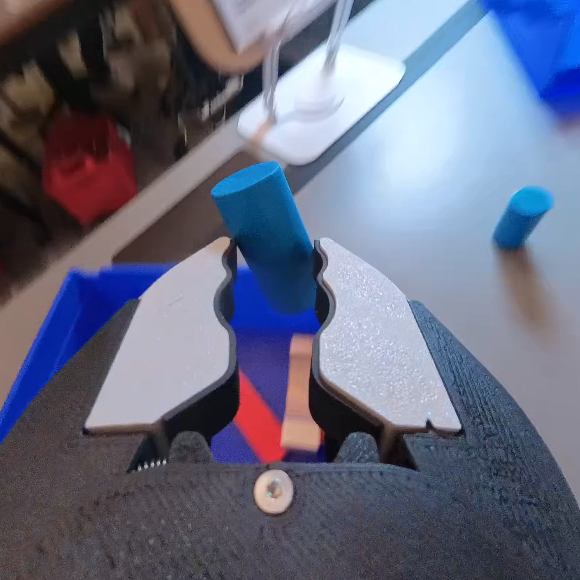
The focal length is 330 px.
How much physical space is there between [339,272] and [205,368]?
52 mm

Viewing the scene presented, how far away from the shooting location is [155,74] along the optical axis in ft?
6.502

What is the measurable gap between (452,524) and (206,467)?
37 millimetres

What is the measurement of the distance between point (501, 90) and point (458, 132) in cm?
8.9

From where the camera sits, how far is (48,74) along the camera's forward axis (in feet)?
4.722

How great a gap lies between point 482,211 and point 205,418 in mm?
389

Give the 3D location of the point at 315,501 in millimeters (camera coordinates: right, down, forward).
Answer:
(4, 31, 52)

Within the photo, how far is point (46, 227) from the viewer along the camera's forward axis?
1.600 m

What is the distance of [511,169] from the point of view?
379 mm

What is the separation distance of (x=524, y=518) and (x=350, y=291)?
58 millimetres

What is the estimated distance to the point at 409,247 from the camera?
0.367 metres

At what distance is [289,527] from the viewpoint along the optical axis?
0.161 feet

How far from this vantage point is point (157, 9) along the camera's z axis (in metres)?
1.384

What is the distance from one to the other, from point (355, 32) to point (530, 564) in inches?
27.56

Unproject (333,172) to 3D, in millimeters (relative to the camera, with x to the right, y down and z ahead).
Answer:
(57, -158, 432)

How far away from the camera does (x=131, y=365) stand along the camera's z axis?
0.074 meters

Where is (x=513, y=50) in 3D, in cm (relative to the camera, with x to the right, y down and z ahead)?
(30.4, -32.8, 43.9)

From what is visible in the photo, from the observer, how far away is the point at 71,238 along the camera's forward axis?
156.8cm
